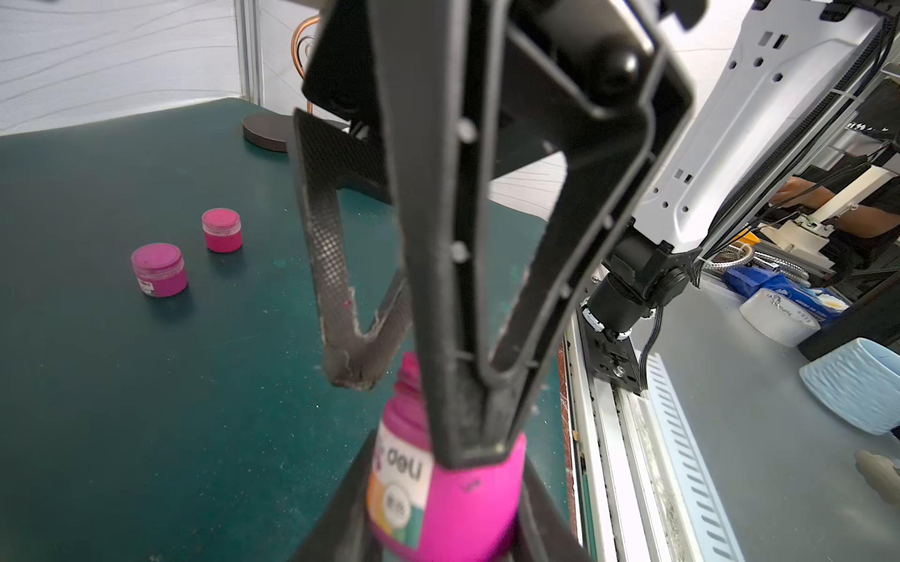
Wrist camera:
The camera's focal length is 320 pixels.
quick check: the small round pink paint jar at 220,219 left or right of the tool tip

Left.

At what distance from the camera does the small round pink paint jar at 220,219 appear?

0.328 metres.

how far is the magenta paint jar at 470,496 away from the gripper tips

0.038 metres.

